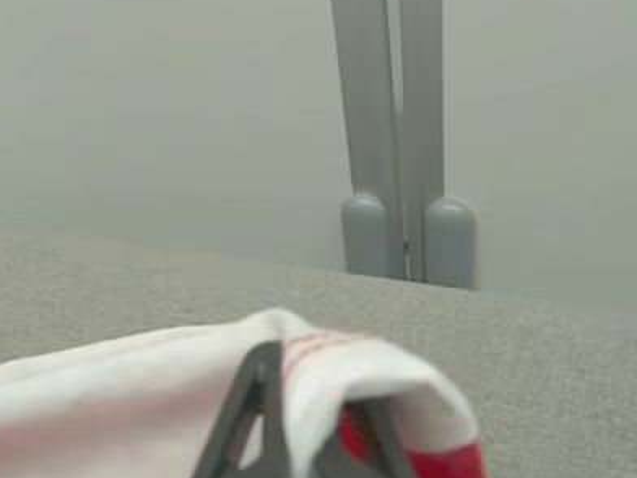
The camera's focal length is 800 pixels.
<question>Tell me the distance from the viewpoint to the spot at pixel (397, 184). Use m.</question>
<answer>Roughly 0.652 m.</answer>
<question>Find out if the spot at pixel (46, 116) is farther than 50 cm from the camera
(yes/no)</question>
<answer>yes</answer>
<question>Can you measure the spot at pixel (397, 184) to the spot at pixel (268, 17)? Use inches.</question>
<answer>approx 6.4 in</answer>
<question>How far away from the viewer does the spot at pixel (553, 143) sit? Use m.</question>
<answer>Somewhere near 0.584 m.</answer>
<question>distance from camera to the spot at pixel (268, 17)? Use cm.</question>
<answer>60.8 cm from the camera.</answer>
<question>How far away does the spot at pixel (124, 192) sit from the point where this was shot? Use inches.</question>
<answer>About 30.1 in.</answer>
